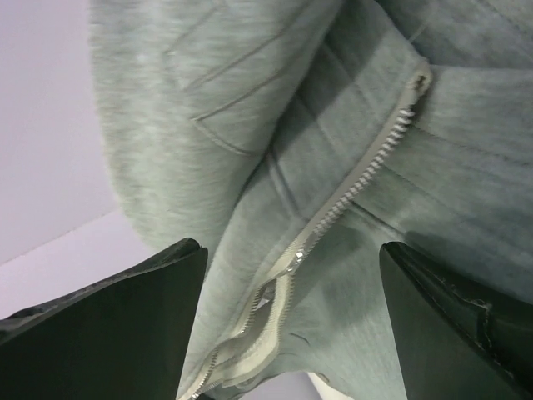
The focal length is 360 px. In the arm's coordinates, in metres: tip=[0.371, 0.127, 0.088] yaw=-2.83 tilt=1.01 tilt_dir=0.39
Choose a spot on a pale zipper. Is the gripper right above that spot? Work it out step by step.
Pale zipper: at (398, 124)
Where the gripper would land: (299, 239)
Gap right in the image: about 0.004 m
Gap up in the image: about 0.047 m
Image right, in the arm's axes = (cos(yaw), sin(yaw)) = (cos(-2.83), sin(-2.83)) = (-0.952, -0.307)
Image up, in the arm's axes = (-sin(yaw), cos(yaw)) = (0.307, -0.952)
Move = gap right * image right + gap up * image up = 0.004 * (-0.952, -0.307) + 0.047 * (0.307, -0.952) = (0.011, -0.046) m
New position = tip + move = (0.371, 0.127) + (0.011, -0.046) = (0.382, 0.081) m
Distance to move = sqrt(0.011^2 + (-0.046)^2) = 0.047 m
Lined up (within 0.02 m)? 0.047 >= 0.02, so no
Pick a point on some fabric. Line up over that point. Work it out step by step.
Fabric: at (248, 87)
Where the gripper would land: (299, 239)
Gap right in the image: about -0.032 m
Gap up in the image: about 0.055 m
Image right, in the arm's axes = (cos(yaw), sin(yaw)) = (cos(-2.83), sin(-2.83)) = (-0.952, -0.307)
Image up, in the arm's axes = (-sin(yaw), cos(yaw)) = (0.307, -0.952)
Move = gap right * image right + gap up * image up = -0.032 * (-0.952, -0.307) + 0.055 * (0.307, -0.952) = (0.047, -0.043) m
New position = tip + move = (0.371, 0.127) + (0.047, -0.043) = (0.418, 0.084) m
Distance to move = sqrt(0.047^2 + (-0.043)^2) = 0.064 m
Lined up to begin with (within 0.02 m)? 0.064 >= 0.02, so no
